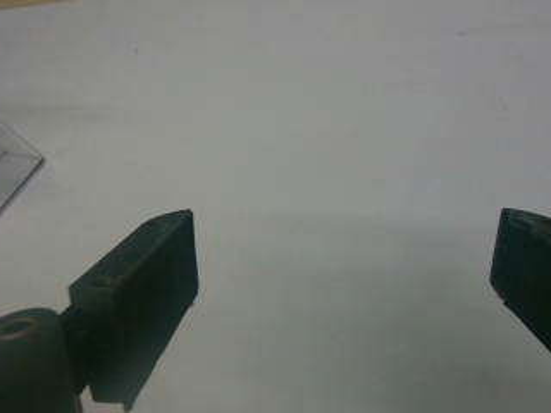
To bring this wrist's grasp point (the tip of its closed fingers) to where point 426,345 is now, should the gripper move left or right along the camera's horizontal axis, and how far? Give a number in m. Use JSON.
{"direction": "right", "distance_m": 0.036}

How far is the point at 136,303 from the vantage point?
0.236 ft

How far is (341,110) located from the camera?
0.694ft

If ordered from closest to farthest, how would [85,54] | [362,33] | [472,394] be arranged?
[472,394] → [362,33] → [85,54]

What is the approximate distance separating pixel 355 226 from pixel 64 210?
0.571 feet

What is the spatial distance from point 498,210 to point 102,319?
152 mm

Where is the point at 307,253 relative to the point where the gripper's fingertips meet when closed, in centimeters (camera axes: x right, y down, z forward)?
(-0.4, 1.5, 5.7)

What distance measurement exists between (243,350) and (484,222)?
0.113m

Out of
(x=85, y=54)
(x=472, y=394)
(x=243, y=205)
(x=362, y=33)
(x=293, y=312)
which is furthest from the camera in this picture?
(x=85, y=54)

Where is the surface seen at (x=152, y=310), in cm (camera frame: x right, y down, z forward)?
(-2.4, 2.1, 7.8)

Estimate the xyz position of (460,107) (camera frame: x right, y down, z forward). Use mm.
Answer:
(97, -52, 188)

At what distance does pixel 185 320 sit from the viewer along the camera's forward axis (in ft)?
0.552

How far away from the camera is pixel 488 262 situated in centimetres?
14.1

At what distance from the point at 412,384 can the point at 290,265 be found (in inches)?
2.68

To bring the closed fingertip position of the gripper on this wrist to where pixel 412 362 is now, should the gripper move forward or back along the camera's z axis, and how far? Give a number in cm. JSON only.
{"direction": "forward", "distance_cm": 2.0}

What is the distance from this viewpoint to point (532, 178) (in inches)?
6.08

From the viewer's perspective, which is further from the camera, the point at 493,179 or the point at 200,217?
the point at 200,217

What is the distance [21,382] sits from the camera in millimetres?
51

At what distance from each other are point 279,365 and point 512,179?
12.7 centimetres

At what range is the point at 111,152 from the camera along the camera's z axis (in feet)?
0.829

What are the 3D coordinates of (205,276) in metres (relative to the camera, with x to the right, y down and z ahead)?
(-0.032, 0.033, 0.178)

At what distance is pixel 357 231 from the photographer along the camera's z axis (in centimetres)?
16.6

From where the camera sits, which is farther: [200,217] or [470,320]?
[200,217]

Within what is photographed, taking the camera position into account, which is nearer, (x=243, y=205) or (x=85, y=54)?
(x=243, y=205)

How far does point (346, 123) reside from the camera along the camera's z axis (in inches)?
8.08

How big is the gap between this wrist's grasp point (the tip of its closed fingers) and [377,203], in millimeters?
67

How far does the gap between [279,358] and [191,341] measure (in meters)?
0.040
